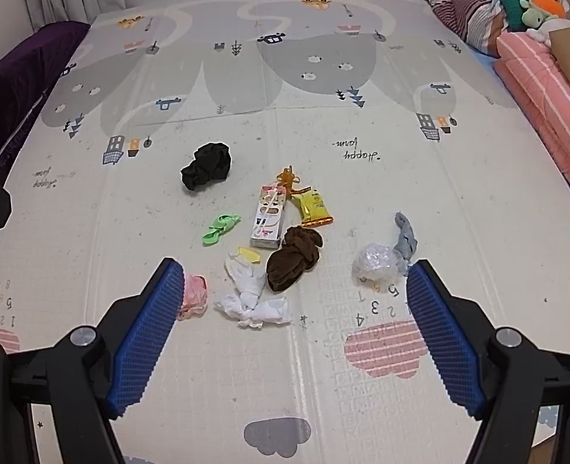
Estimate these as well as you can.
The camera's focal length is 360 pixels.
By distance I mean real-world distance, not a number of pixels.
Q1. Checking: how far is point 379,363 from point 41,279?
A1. 26.9in

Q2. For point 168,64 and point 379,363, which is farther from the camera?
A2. Point 168,64

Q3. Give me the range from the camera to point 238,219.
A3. 28.1in

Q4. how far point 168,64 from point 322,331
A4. 35.7in

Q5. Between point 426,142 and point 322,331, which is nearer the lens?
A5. Point 322,331

